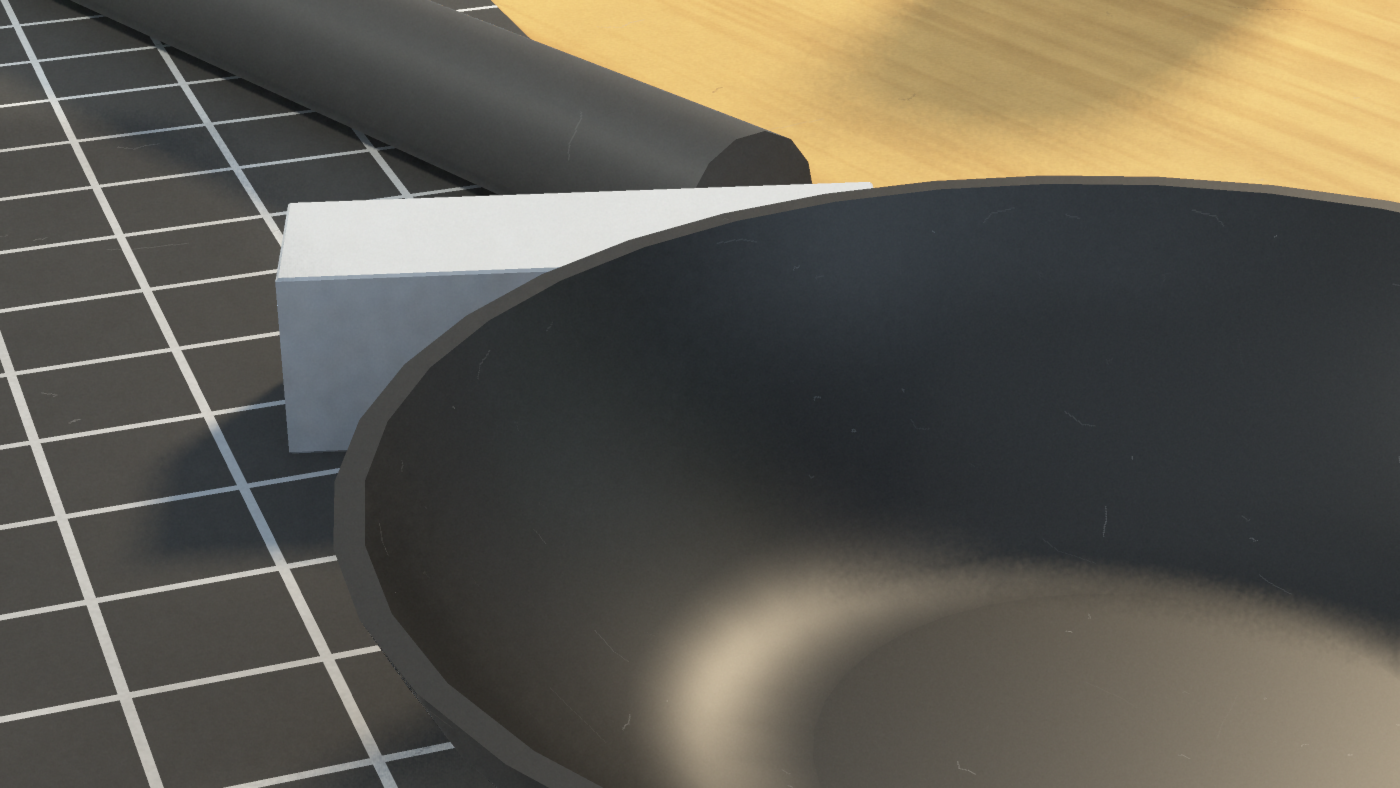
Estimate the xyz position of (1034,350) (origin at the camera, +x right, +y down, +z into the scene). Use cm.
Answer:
(4.1, -0.5, 34.8)

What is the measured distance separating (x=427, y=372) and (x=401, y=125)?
157 millimetres

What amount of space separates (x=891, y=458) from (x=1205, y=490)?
38 millimetres

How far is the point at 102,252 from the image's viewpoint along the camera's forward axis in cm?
43.4

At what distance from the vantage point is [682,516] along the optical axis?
12.73 inches

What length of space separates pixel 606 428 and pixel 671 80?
196mm

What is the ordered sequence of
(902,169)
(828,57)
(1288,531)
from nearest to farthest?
1. (1288,531)
2. (902,169)
3. (828,57)

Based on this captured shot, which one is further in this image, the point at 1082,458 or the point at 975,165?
the point at 975,165

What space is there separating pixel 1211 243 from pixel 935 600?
0.200 ft

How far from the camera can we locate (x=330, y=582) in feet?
1.11

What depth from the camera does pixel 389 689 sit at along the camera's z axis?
0.32m

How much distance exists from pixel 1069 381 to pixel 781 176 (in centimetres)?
7.8

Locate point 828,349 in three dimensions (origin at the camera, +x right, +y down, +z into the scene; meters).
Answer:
(0.016, -0.005, 0.343)

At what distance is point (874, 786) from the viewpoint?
0.950 feet

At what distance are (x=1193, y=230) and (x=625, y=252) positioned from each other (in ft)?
0.24

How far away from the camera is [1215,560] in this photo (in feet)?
1.09

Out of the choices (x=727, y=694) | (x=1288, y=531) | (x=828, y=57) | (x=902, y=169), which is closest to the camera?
(x=727, y=694)

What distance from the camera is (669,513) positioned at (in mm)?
323

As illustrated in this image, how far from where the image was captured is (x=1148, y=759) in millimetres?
293

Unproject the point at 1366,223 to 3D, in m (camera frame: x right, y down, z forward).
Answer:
(0.081, -0.021, 0.343)

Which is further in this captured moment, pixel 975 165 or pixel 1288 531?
pixel 975 165

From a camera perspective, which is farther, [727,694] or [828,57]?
[828,57]

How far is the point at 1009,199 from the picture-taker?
0.35m
